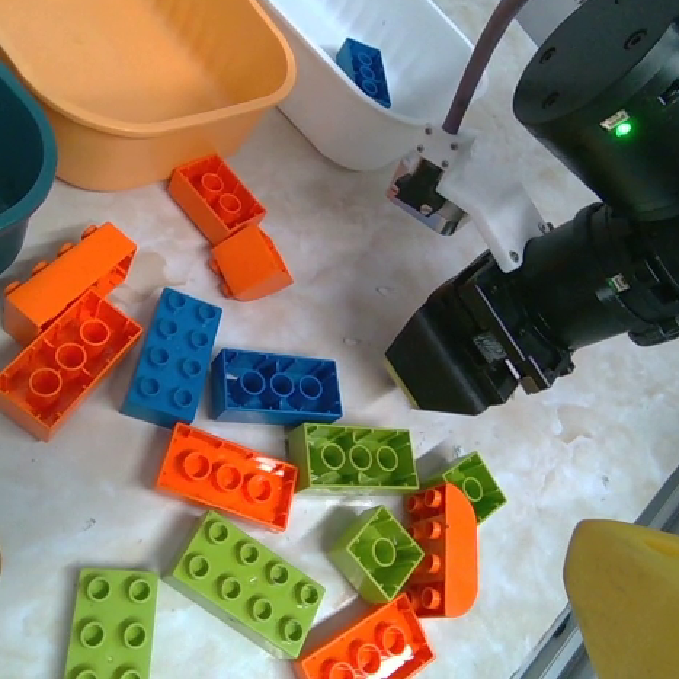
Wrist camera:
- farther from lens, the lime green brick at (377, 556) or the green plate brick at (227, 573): the lime green brick
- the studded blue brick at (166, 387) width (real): 1.2 inches
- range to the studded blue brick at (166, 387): 10.4 inches
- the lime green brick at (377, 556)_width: 1.4 inches
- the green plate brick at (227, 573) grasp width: 1.3 inches
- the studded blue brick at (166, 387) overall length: 2.6 inches
